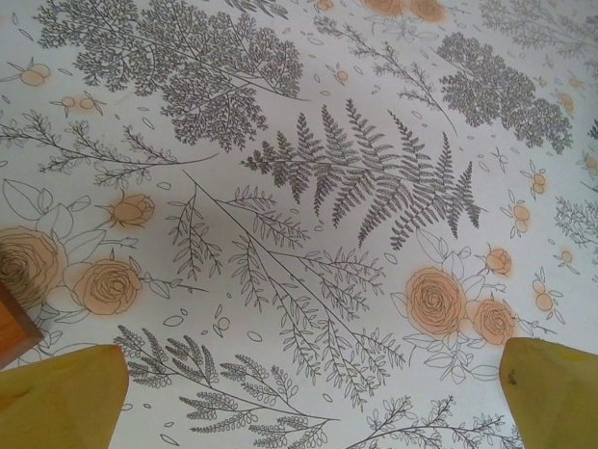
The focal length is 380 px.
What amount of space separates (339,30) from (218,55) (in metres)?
0.094

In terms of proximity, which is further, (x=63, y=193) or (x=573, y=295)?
(x=573, y=295)

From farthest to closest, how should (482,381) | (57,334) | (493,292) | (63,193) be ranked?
(493,292)
(482,381)
(63,193)
(57,334)

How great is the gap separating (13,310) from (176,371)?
7.2 cm

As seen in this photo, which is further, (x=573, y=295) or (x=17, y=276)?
(x=573, y=295)

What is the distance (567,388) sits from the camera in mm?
70

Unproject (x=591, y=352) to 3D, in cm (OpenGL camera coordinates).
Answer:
(18.7, -8.1, -23.4)

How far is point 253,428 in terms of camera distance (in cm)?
17.4

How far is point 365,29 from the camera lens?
0.278 metres

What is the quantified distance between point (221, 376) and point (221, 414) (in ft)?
0.055

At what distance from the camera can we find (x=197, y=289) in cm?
18.8

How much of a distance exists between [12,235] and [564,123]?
15.10 inches

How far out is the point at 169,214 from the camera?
197 millimetres

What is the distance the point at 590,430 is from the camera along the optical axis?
0.065 meters

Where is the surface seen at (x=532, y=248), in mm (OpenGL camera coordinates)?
(158, -16, -249)

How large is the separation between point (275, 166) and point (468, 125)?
15.2cm

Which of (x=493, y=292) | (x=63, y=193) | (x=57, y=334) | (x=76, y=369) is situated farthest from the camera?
(x=493, y=292)

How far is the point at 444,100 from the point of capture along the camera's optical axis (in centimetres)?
27.4

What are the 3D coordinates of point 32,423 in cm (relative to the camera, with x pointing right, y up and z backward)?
(-4.7, -3.5, -6.6)

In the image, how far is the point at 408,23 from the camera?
0.959ft

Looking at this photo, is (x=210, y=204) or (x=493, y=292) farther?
(x=493, y=292)

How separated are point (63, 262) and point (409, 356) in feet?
0.598

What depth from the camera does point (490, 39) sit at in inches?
12.28
